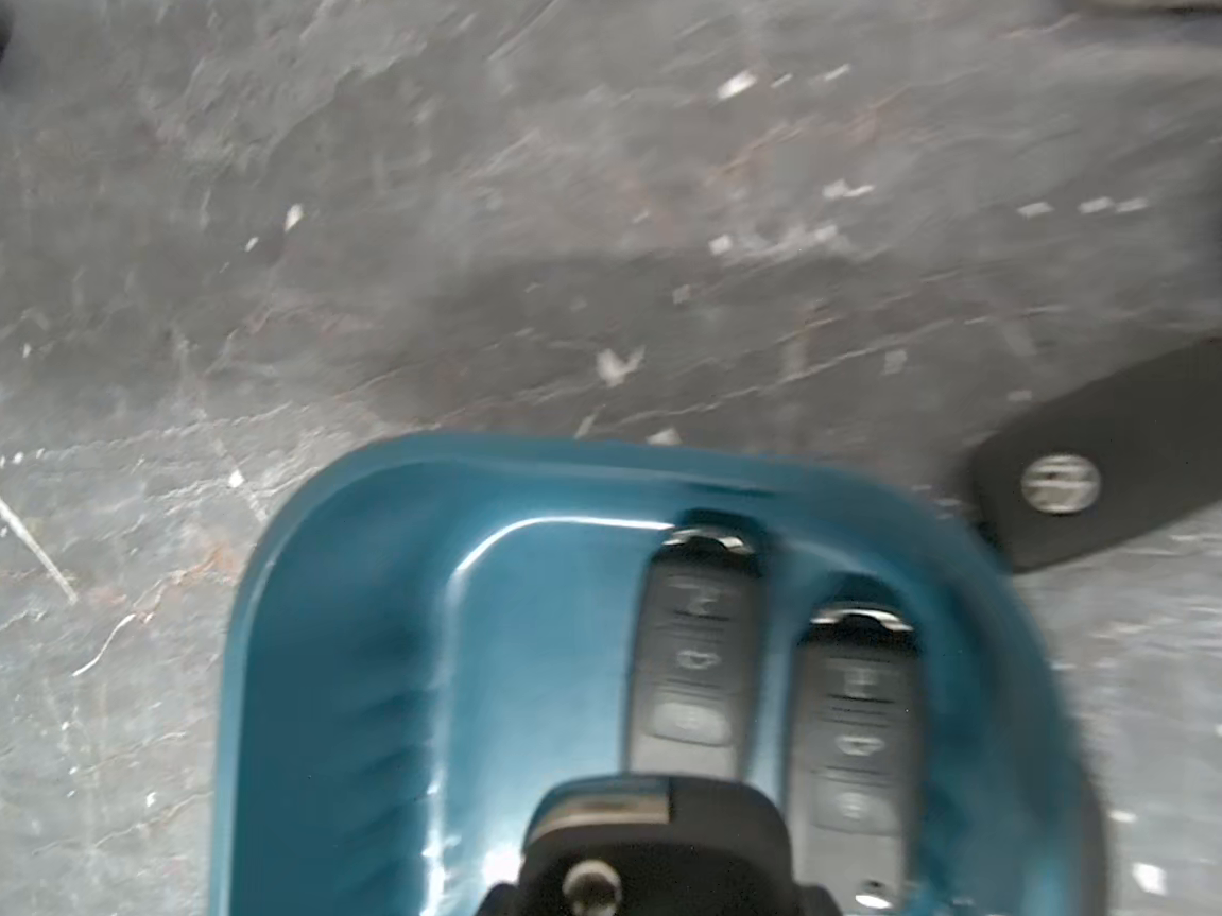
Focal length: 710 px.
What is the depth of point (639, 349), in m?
0.196
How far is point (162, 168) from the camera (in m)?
0.228
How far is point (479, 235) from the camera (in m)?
0.205
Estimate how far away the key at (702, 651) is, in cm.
17.5
